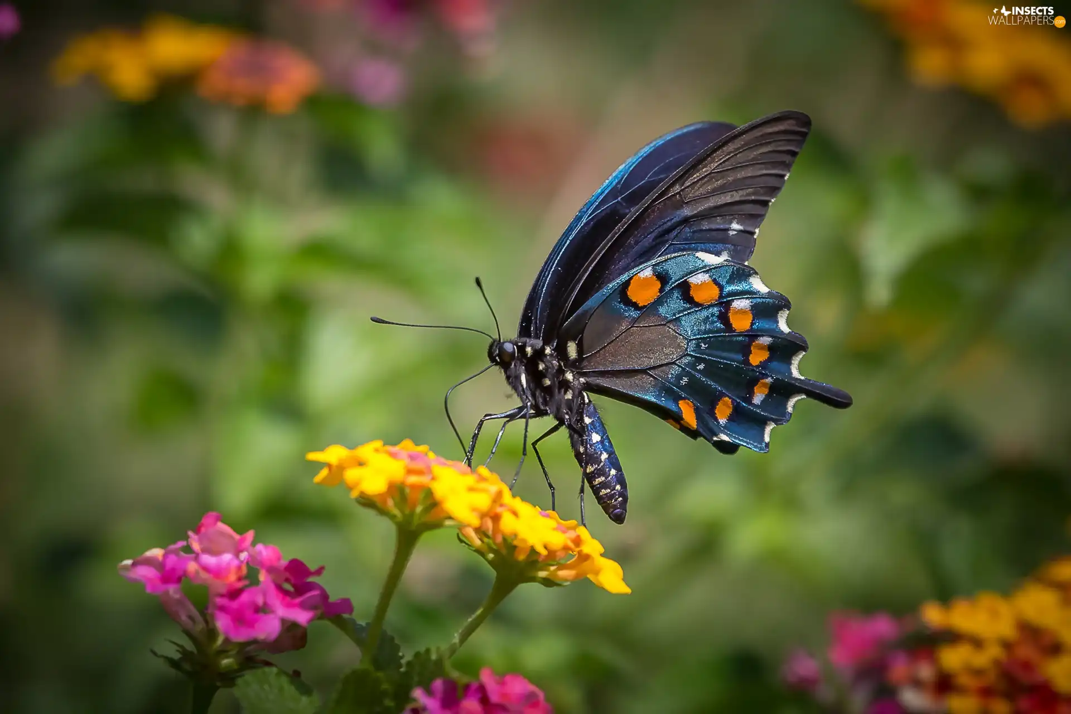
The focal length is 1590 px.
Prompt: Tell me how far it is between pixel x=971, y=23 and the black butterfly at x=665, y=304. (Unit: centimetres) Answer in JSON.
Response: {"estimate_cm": 9.6}

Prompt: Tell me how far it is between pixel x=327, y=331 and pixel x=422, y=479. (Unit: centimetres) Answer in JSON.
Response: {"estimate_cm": 12.4}

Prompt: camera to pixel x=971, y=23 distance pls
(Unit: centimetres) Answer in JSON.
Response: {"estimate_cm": 28.8}

